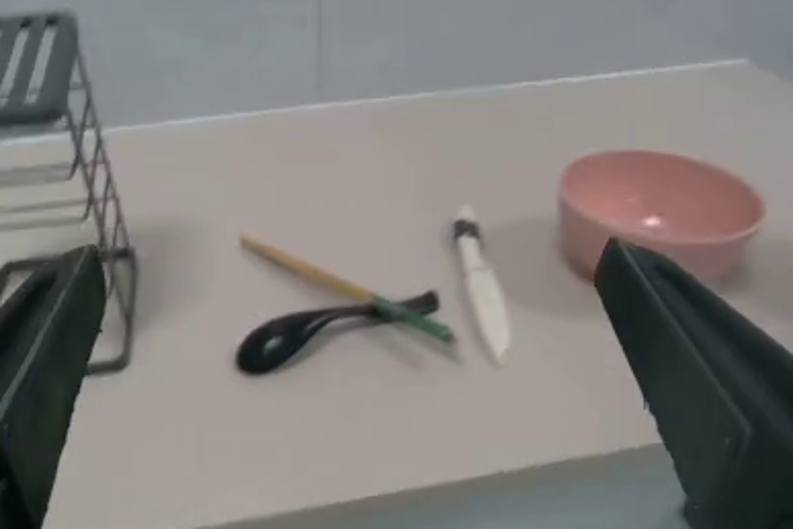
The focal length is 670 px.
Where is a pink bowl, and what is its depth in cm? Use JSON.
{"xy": [656, 197], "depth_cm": 57.1}
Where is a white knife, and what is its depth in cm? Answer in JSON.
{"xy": [478, 273], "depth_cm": 53.9}
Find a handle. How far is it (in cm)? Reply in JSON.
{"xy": [277, 339], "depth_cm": 45.8}
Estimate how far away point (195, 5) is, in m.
0.76
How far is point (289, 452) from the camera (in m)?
0.40
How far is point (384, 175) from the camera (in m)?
0.71
